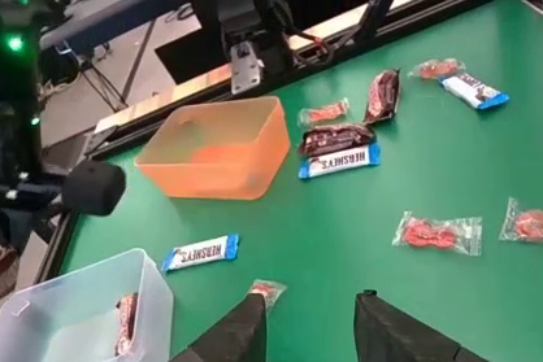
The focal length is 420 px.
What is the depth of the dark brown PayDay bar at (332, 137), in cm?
50.9
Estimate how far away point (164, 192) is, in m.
0.584
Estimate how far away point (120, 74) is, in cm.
356.6
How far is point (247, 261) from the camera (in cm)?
45.3
